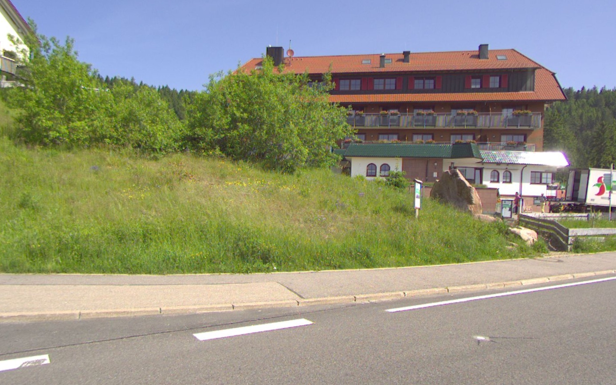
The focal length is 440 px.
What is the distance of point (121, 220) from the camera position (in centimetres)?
905

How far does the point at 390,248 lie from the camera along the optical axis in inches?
420

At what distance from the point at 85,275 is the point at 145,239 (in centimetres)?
188

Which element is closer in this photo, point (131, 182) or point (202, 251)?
point (202, 251)

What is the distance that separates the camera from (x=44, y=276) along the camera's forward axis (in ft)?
22.1

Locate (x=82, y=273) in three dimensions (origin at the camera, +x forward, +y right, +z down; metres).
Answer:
(7.19, -3.87, 1.32)

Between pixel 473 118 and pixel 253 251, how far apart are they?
139 feet

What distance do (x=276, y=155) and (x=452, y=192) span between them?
330 inches

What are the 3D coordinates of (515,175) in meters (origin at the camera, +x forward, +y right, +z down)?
(45.96, 20.87, -1.63)

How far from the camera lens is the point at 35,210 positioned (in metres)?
10.5

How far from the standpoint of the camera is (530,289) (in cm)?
817

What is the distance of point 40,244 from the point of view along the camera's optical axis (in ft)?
25.8

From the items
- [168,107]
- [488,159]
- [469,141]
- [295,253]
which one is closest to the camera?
[295,253]

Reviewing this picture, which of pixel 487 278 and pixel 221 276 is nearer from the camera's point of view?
pixel 221 276

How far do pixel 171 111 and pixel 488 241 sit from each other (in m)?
14.1

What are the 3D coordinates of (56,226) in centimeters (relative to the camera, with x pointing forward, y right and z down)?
(893, -537, 70)

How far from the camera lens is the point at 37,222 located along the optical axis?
31.0ft

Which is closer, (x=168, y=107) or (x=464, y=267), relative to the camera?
(x=464, y=267)

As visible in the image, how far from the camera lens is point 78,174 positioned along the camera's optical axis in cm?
1319

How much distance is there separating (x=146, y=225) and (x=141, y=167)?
5.30 m

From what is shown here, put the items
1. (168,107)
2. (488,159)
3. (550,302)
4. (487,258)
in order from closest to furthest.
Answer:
(550,302), (487,258), (168,107), (488,159)

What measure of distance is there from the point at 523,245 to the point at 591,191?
25934mm

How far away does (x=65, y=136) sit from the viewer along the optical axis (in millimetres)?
15629
